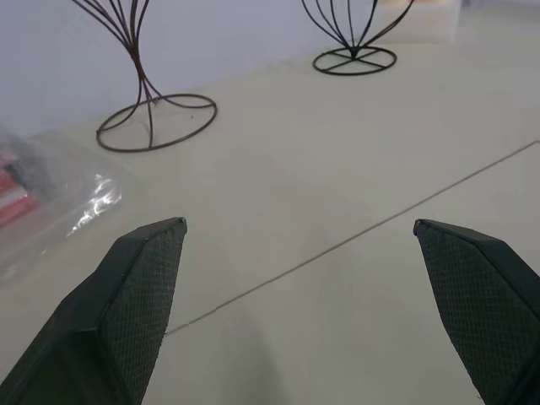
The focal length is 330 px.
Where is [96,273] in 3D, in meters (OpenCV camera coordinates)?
(-0.034, 0.014, 0.065)

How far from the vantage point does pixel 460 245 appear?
79 millimetres

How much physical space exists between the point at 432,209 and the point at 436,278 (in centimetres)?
16.9

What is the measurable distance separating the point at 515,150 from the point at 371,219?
15.1 centimetres

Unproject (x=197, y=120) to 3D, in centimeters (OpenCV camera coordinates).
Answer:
(-9.2, -10.6, 42.0)

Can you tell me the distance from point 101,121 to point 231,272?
1.139ft

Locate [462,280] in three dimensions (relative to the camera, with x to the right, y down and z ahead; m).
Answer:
(0.045, 0.018, 0.078)

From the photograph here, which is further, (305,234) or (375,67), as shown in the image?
(375,67)

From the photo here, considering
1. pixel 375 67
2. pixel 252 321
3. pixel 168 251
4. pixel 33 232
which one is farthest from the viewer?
pixel 375 67

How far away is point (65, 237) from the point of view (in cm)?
27.9

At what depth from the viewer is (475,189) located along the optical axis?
0.825ft

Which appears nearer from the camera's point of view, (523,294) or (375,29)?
(523,294)

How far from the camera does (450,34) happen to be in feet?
1.667

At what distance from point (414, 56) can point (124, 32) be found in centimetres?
40.3

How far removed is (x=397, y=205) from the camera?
25.2cm

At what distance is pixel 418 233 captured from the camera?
0.333 feet

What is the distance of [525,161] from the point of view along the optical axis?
0.878ft

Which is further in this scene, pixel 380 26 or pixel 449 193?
pixel 380 26

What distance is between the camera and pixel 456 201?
0.804 feet

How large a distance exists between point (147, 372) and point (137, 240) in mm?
29

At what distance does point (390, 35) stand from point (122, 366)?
23.50 inches

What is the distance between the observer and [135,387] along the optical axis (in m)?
0.064

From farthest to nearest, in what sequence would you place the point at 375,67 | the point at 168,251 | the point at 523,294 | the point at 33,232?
the point at 375,67 > the point at 33,232 > the point at 168,251 > the point at 523,294
